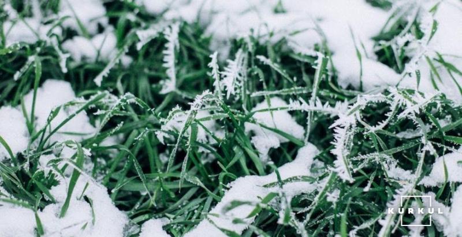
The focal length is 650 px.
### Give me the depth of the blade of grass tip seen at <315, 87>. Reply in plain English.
571mm or so.

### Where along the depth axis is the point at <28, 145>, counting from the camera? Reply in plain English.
It's 563mm away.

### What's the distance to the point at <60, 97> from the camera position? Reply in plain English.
It's about 620mm away.

